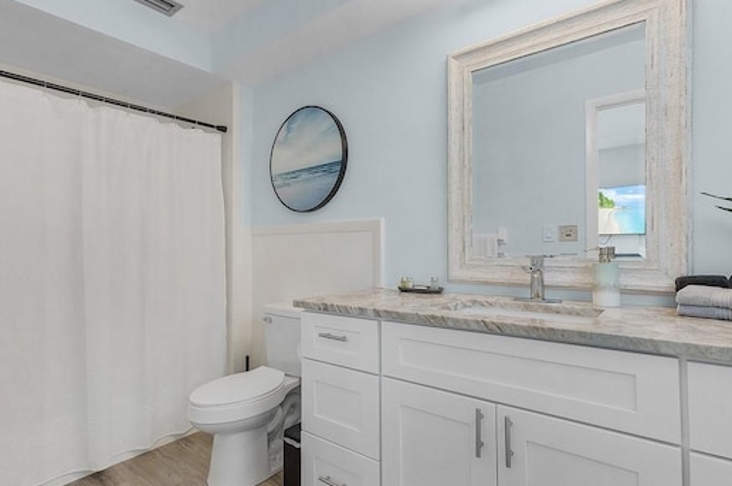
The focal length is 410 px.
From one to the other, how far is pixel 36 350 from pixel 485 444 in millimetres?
1940

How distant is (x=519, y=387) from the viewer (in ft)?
3.69

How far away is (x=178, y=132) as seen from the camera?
239 centimetres

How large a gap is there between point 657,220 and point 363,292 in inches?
43.8

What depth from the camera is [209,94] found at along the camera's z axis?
9.16 ft

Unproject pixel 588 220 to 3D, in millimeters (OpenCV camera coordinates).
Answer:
(800, -82, 1540)

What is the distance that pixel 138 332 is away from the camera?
85.7 inches

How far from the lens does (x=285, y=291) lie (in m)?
2.50

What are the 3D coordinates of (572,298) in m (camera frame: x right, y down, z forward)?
(0.75, 0.20, 1.55)

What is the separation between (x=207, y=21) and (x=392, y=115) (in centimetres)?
127

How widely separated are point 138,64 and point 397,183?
1.66 meters

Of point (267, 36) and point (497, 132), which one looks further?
point (267, 36)

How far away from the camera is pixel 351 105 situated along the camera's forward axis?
219 cm

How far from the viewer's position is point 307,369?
1.59m

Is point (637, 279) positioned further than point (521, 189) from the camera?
No

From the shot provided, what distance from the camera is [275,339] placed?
2.20 metres

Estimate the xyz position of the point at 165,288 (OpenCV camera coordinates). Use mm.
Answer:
(-1146, 259, 2308)

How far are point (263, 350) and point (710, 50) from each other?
251 cm

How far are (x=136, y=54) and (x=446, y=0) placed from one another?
163cm

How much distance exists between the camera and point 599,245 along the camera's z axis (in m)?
1.51

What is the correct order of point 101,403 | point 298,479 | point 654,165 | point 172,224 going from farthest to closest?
point 172,224, point 101,403, point 298,479, point 654,165

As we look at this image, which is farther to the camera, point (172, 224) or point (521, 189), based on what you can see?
point (172, 224)

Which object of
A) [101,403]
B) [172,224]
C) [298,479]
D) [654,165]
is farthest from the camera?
[172,224]
